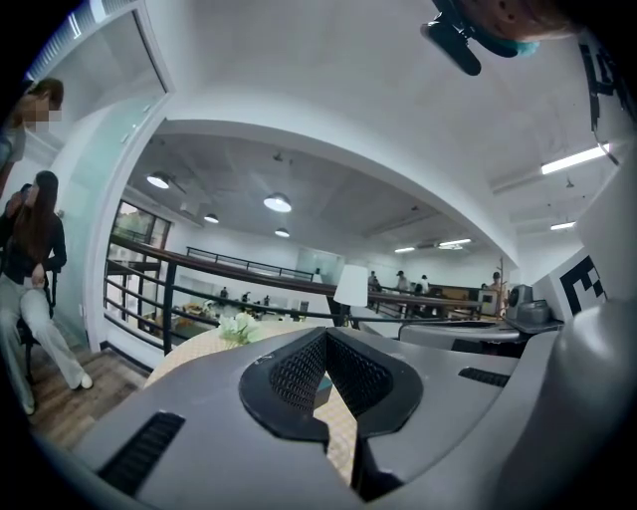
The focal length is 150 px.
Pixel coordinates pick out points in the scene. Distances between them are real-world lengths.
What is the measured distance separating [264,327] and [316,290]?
0.471m

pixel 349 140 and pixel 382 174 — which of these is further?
pixel 382 174

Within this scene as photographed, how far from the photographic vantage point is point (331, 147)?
1157 millimetres

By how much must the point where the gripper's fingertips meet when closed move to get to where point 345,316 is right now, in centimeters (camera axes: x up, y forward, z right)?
(-23.7, 55.3, 9.9)

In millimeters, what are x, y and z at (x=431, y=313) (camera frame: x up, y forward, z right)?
(-1407, 2962, 2558)

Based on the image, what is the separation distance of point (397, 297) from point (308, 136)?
62.62 inches

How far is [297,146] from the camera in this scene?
1.190 meters

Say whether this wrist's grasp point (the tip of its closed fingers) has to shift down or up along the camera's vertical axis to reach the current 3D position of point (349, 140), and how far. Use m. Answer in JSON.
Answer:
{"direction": "up", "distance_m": 1.085}

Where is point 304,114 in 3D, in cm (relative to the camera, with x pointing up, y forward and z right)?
(130.4, 110.0, -17.4)

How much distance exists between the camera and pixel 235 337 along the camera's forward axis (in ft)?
1.475

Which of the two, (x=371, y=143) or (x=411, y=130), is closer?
(x=371, y=143)

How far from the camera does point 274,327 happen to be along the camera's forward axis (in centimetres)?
68.3

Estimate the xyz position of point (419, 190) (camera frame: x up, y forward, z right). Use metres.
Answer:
(0.700, 1.435, 1.074)

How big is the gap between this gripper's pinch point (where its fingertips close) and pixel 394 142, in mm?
1950

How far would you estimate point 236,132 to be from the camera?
40.57 inches

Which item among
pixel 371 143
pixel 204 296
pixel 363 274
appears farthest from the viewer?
pixel 371 143

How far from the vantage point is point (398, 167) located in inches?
50.91

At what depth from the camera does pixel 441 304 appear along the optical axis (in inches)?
54.52

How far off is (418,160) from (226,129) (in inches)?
79.93

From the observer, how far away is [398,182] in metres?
1.409

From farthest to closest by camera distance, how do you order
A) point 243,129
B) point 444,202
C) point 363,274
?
point 444,202
point 243,129
point 363,274

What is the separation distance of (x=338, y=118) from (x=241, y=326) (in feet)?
5.985

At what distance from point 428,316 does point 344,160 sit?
3706 mm

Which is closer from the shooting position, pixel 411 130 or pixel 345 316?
pixel 345 316

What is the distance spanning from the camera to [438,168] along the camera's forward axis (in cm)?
153.5

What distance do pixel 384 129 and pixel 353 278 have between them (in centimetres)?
175.4

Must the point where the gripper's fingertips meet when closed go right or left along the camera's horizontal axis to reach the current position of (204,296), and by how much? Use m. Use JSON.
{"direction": "left", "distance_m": 0.822}
